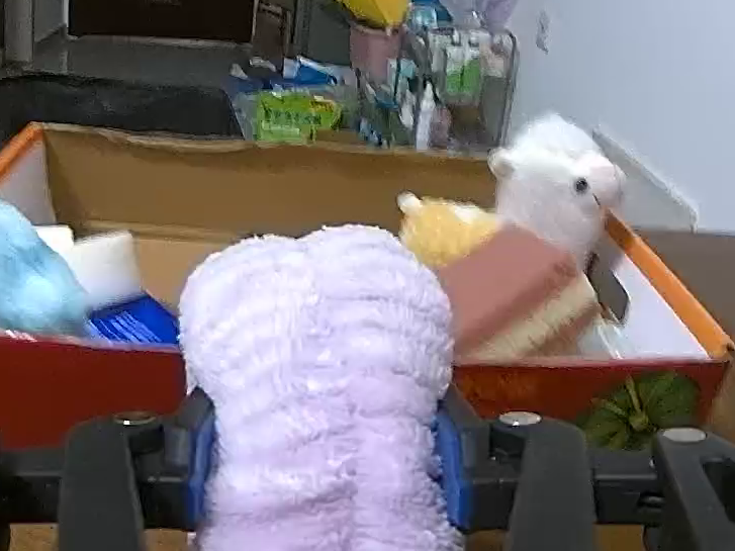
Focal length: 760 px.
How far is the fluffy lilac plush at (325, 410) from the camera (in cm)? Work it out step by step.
Physical size ≈ 3.7 cm
Edge pixels: (214, 415), (436, 407)
Size in the image = √((436 - 214)² + (415 - 407)²) = 222 px
Distance from the camera = focal length · physical size / size in the image = 760 · 3.7 / 222 = 12.7 cm
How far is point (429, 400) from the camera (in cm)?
12.5
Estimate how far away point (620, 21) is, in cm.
136.4
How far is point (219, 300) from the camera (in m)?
0.136
